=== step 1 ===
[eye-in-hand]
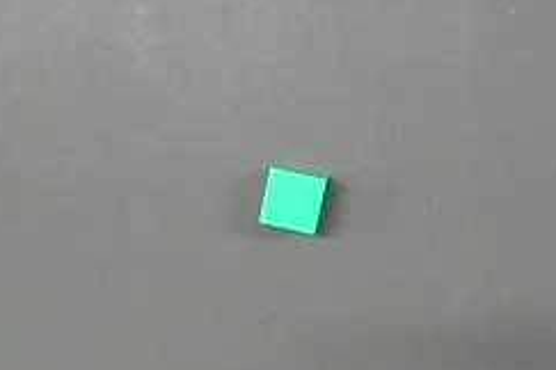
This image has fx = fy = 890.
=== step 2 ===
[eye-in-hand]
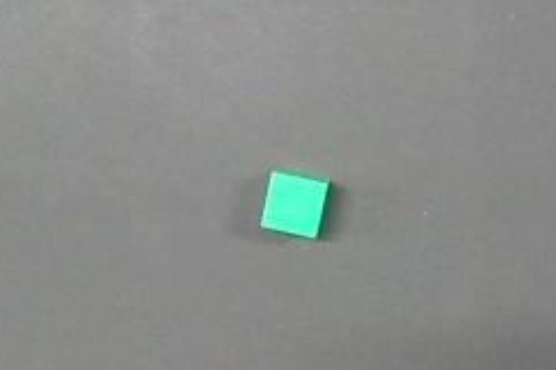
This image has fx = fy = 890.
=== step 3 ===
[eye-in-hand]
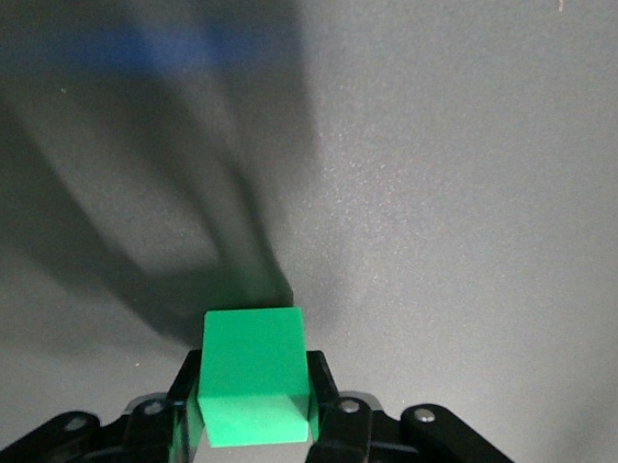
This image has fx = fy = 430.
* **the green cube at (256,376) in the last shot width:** 1.4 inches
